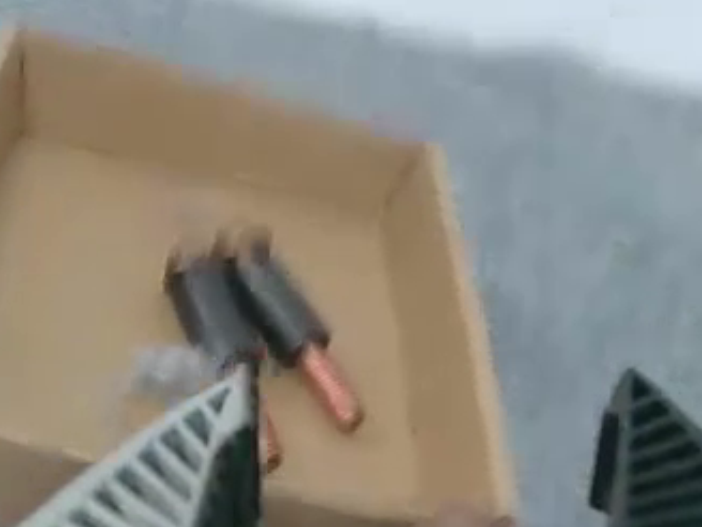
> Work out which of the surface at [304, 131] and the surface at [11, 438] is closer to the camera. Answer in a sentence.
Between the surface at [304, 131] and the surface at [11, 438], the one more in the foreground is the surface at [11, 438].
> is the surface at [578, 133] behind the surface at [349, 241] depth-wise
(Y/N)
Y.
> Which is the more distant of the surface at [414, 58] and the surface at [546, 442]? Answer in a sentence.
In this photo, of the surface at [414, 58] and the surface at [546, 442], the more distant one is the surface at [414, 58].
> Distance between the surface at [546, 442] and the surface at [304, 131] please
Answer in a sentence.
The 3D distance between the surface at [546, 442] and the surface at [304, 131] comes to 0.128 metres.
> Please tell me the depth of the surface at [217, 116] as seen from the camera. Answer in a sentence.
Looking through the camera, the surface at [217, 116] is about 0.319 metres away.
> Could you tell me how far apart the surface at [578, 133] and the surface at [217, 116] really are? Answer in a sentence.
The distance separating the surface at [578, 133] and the surface at [217, 116] is roughly 0.200 metres.
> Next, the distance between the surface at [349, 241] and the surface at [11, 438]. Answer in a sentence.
The 3D distance between the surface at [349, 241] and the surface at [11, 438] comes to 0.157 metres.
